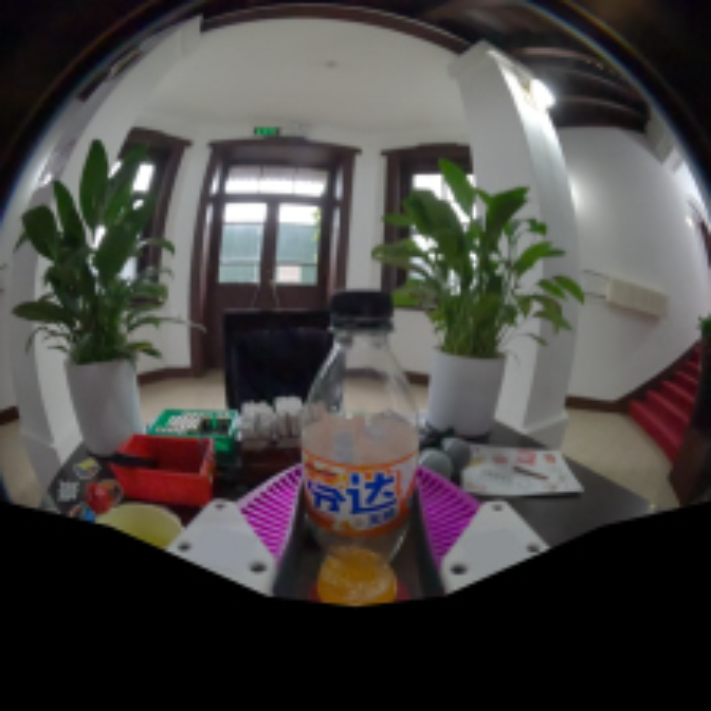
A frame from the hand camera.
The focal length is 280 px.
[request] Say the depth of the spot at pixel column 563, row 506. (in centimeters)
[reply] 25.4 cm
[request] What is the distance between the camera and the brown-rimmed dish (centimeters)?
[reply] not in frame
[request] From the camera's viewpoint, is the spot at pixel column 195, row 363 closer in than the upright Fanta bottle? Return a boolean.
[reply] false
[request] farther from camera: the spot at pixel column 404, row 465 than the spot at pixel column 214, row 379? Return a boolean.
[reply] false
